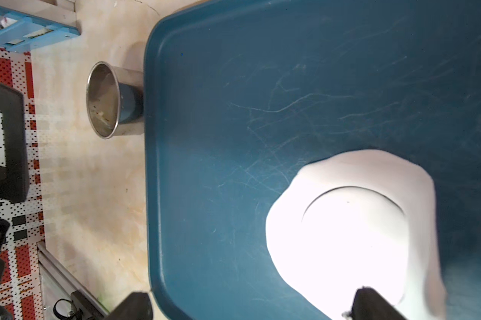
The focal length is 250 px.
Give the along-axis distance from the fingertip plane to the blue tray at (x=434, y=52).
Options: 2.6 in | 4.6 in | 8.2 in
2.6 in
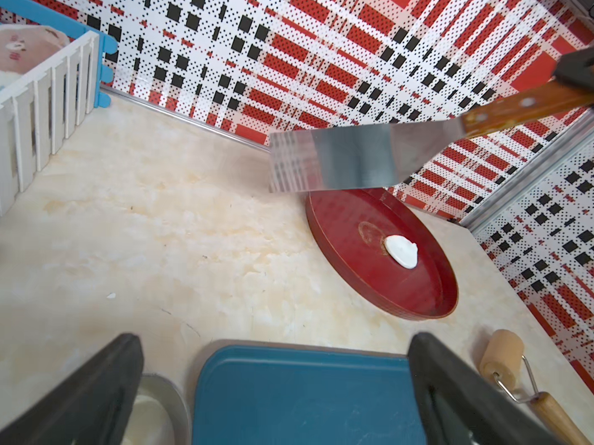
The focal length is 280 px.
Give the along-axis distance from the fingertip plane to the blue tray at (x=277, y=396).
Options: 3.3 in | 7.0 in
3.3 in
